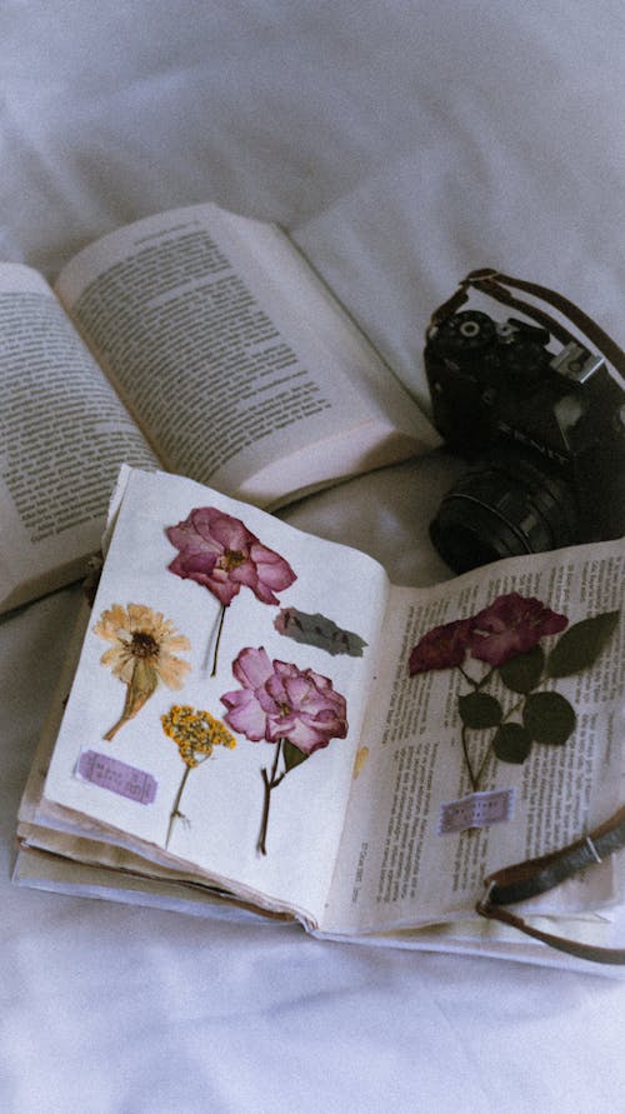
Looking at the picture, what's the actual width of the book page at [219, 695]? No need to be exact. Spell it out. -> thirteen centimetres
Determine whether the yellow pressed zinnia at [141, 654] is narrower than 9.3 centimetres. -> yes
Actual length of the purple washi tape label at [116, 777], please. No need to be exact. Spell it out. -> three centimetres
